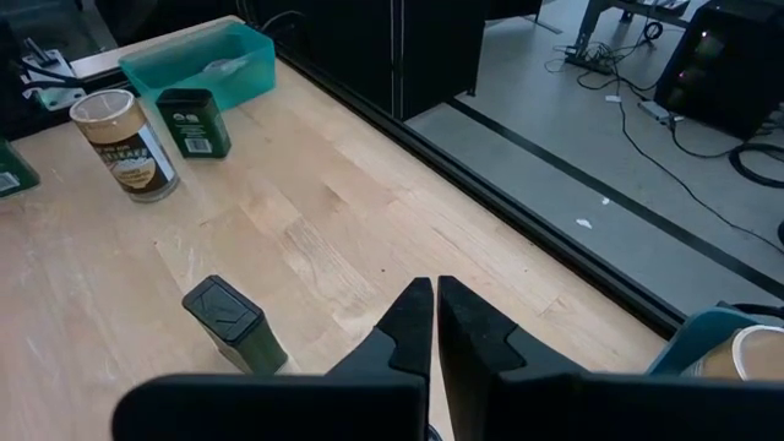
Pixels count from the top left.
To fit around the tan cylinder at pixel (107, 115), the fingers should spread 2.2 inches.
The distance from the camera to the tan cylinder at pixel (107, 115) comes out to 15.4 inches.
